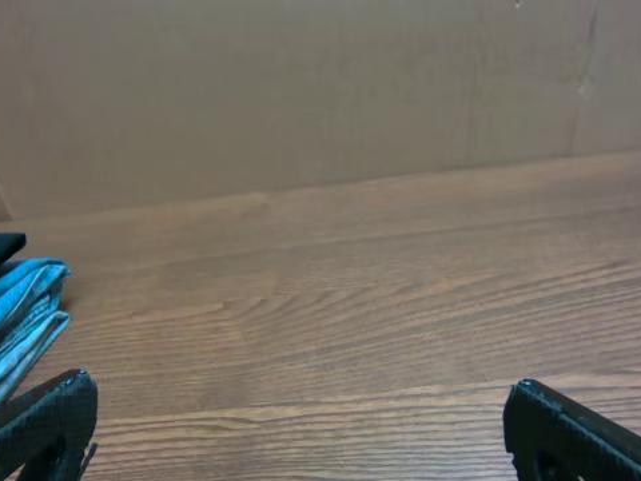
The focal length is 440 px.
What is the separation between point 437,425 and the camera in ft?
0.89

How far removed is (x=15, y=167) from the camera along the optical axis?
57.4 cm

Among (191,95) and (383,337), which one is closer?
(383,337)

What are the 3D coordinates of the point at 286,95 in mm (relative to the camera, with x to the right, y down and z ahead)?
(-44, -186, 557)

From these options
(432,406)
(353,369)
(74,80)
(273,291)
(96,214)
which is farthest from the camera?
(96,214)

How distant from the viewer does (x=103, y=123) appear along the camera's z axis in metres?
0.56

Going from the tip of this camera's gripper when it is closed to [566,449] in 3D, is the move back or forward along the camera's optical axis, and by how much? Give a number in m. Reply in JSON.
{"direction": "back", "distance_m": 0.019}

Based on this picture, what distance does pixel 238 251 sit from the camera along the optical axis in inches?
18.85

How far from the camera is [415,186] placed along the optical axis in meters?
0.58

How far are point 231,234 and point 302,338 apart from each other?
0.679ft

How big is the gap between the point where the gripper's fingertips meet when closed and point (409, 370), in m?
0.23

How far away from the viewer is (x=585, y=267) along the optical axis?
1.306 ft

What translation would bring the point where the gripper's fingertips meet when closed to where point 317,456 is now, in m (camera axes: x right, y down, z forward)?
(0.002, 0.097, 0.166)

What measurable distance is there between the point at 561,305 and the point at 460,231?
0.14 metres

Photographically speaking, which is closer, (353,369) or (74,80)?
(353,369)

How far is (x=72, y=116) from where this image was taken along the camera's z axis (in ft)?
1.80

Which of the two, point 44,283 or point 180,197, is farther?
point 180,197

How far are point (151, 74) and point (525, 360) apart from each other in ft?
1.67

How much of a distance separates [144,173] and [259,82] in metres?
0.20

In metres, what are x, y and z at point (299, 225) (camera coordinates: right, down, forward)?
(-0.025, -0.018, 0.518)

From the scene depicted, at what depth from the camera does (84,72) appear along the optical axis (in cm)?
52.3

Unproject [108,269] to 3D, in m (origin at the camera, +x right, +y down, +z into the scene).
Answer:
(-0.236, 0.032, 0.474)

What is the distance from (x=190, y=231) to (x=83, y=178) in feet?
0.63

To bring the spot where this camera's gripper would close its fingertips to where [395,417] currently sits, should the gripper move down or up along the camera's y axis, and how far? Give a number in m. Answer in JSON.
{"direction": "down", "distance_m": 0.080}

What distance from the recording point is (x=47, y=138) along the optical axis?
55.8 cm

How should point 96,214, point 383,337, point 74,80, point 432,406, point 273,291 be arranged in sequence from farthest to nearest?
point 96,214 > point 74,80 > point 273,291 > point 383,337 > point 432,406

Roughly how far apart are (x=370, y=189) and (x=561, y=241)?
0.789ft
